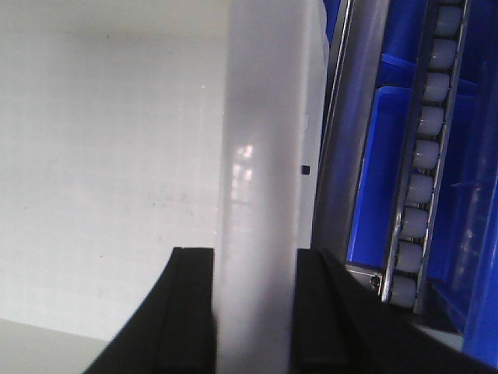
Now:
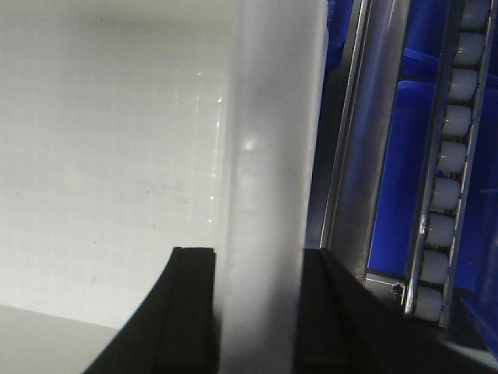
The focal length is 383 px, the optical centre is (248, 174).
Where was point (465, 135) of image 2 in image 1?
[439, 134]
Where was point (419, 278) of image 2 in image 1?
[395, 268]
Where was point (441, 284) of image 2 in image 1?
[415, 273]
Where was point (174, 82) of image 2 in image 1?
[167, 78]
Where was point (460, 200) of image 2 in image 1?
[433, 194]
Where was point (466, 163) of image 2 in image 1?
[439, 160]
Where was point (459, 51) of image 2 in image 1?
[433, 56]
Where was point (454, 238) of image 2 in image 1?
[427, 230]
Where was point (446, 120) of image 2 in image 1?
[421, 120]
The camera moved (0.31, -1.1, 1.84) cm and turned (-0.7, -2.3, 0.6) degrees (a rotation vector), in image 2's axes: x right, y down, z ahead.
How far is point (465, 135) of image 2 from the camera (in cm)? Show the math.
In image 1: (439, 134)
Lens distortion: small
Corrected for the turn = (439, 134) rotated by (0.7, 2.3, -0.6) degrees = (458, 126)
Parallax in y = 126 − 135 = -9 px, too small to triangulate
Estimated depth ≈ 37.8 cm
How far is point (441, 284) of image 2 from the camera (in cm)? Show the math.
In image 1: (415, 273)
Lens distortion: small
Corrected for the turn = (415, 273) rotated by (0.7, 2.3, -0.6) degrees = (434, 268)
Parallax in y = 268 − 284 = -16 px
Pixels from centre = 268 − 174 = 94 px
Depth = (focal length × move down − pixels from centre × move ahead) / parallax = (383 × (-1.1) − 94 × 1.84) / (-16) = (-421.3 − 172.96) / (-16) = -594.26 / (-16) = 37.1 cm
